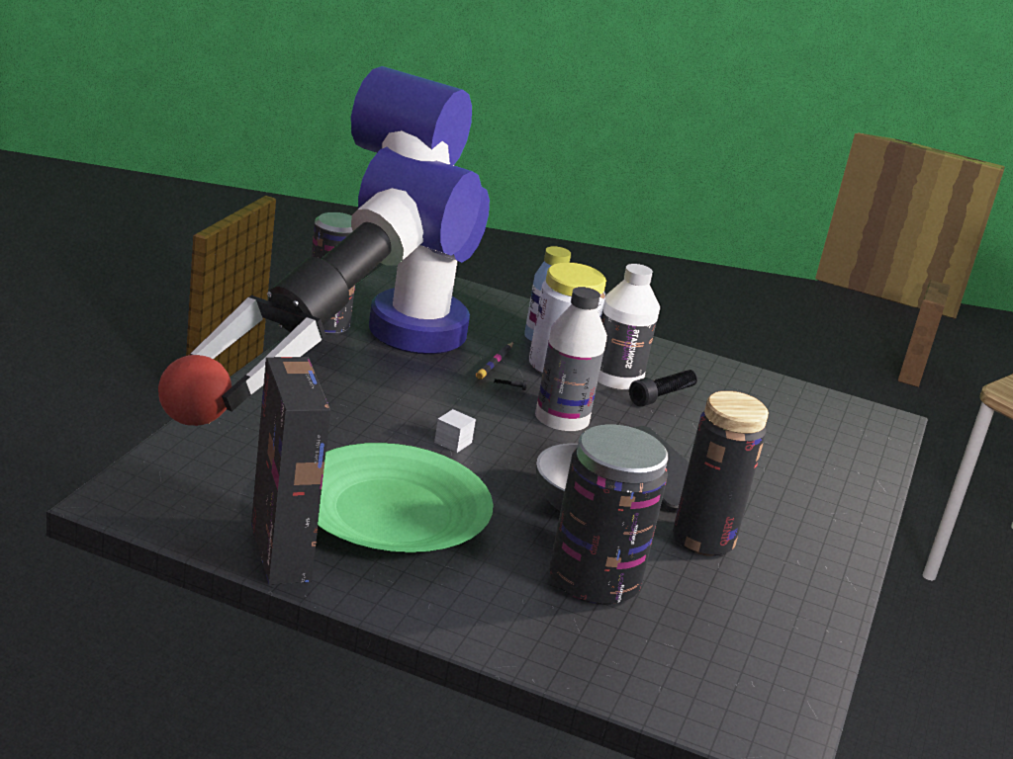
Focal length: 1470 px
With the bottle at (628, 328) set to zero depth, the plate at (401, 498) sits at -0.8 ft.
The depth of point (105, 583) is 8.9 ft.
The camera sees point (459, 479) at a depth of 4.7 ft.
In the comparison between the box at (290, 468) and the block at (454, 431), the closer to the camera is the box.
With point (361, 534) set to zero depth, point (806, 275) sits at 10.8 ft.
